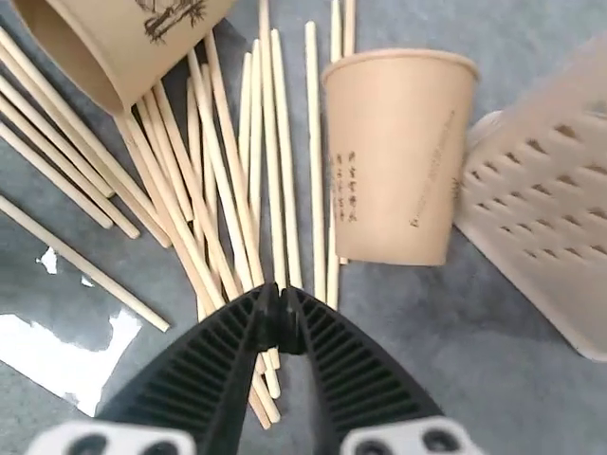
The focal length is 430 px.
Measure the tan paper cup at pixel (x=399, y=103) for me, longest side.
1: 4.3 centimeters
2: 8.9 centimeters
2
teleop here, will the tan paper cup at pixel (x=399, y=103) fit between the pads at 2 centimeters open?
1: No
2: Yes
1
